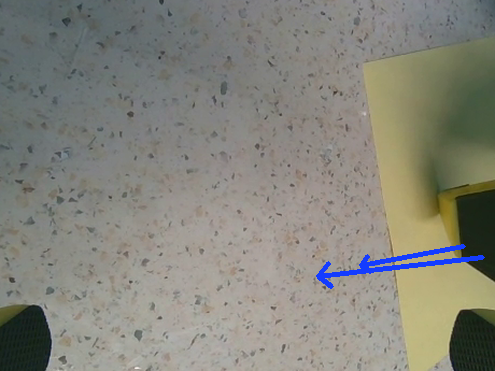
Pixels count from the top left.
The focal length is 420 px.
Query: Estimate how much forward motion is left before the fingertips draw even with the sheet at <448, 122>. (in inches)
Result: 6.9 in.
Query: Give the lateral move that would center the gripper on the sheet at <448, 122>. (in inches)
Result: 4.7 in to the right.
